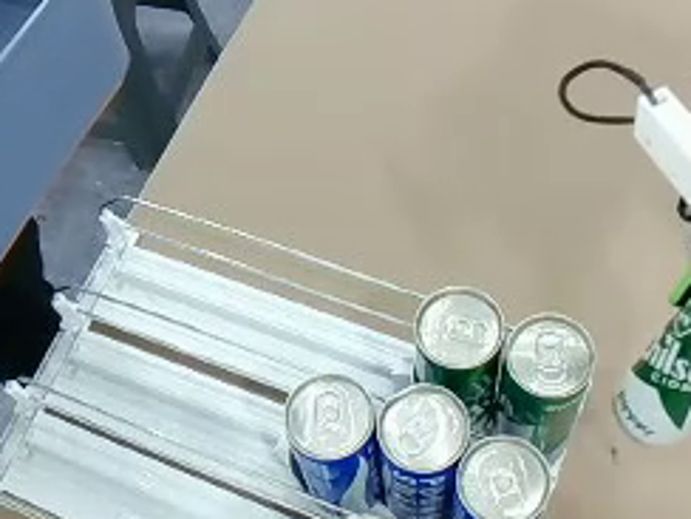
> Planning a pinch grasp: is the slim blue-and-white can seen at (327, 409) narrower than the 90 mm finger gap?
yes
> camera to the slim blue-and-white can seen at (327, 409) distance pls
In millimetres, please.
It's about 568 mm away.
